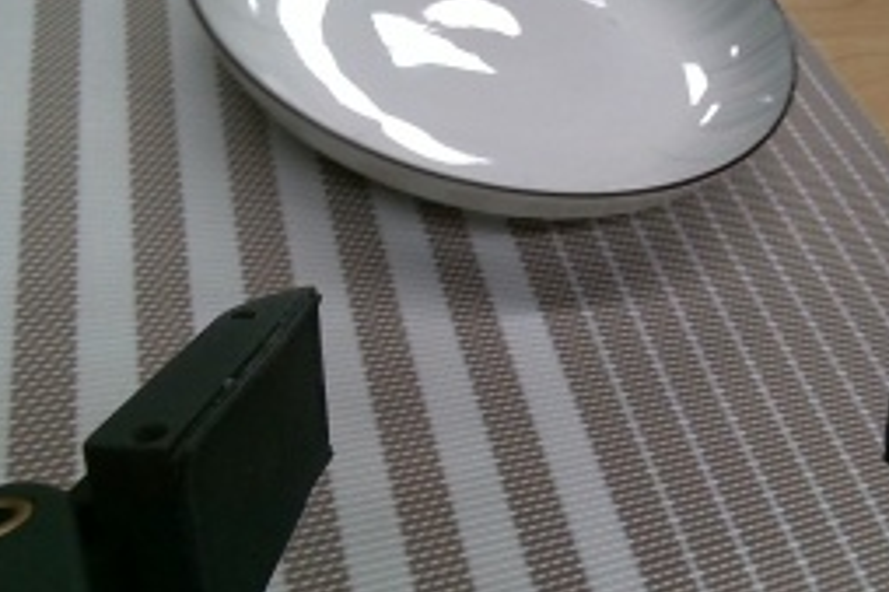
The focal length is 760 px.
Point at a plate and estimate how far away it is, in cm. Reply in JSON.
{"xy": [495, 29], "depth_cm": 25.2}
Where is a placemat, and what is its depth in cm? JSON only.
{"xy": [617, 527], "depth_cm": 16.1}
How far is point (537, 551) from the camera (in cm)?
15.4
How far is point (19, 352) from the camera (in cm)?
15.3
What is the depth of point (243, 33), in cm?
20.5
